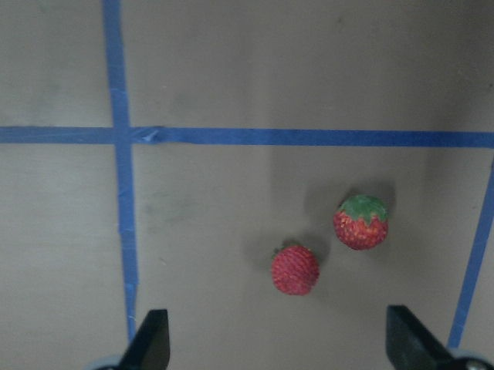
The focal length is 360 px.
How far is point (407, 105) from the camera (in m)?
0.21
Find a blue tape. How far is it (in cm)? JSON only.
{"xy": [474, 258], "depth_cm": 24.7}
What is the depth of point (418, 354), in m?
0.12
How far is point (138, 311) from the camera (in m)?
0.25
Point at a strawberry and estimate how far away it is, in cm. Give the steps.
Position in the image: (360, 219)
Endpoints: (333, 222), (387, 222)
Apparent span = 387 - 333 = 54 px
Physical span: about 3.0 cm
Depth = focal length * physical span / apparent span = 360 * 3.0 / 54 = 20.0 cm
